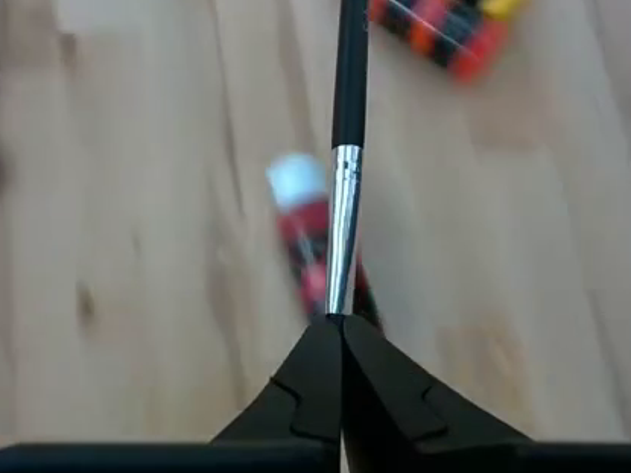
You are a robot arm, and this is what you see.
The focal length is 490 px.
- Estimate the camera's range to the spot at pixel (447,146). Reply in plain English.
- About 27.6cm from the camera.
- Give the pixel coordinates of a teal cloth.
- This image doesn't seem to have a teal cloth in it.
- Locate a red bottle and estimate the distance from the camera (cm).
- (312,239), 22.5cm
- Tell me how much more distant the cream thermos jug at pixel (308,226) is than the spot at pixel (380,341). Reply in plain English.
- This photo doesn't show any cream thermos jug.
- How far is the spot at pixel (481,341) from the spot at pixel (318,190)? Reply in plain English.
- The distance is about 11.4cm.
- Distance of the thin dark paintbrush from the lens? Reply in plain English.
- Estimated at 11.6cm.
